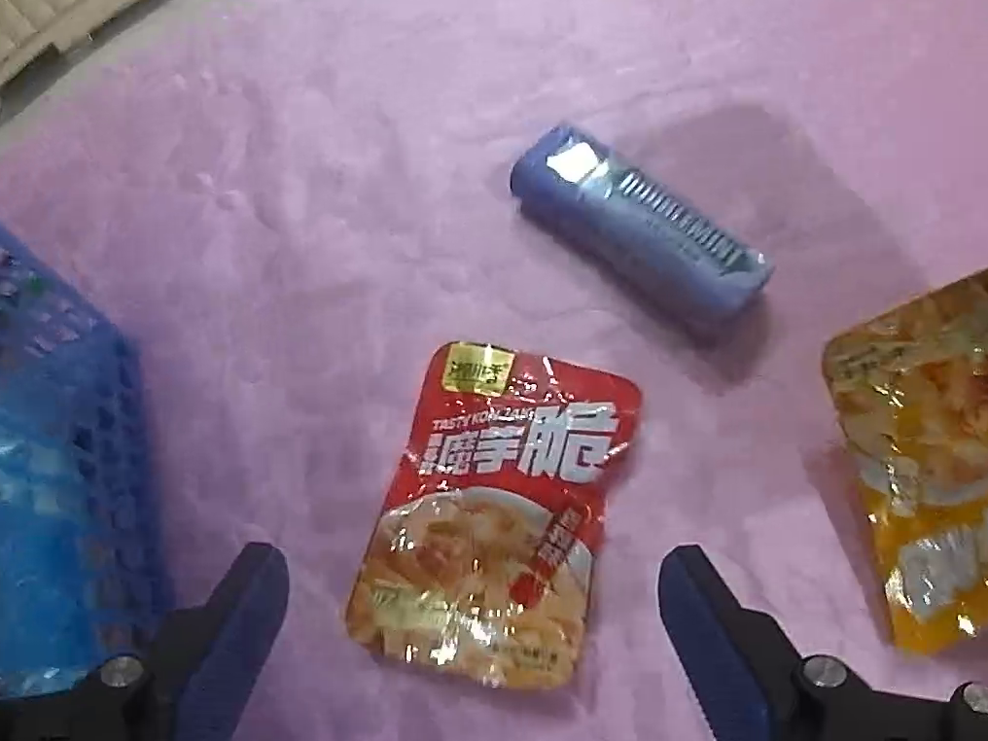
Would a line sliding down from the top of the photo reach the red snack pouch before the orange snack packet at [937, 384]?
no
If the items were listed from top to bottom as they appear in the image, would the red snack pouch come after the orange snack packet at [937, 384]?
yes
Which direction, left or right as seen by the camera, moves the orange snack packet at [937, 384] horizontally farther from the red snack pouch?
right
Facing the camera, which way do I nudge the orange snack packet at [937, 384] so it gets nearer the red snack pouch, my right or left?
right
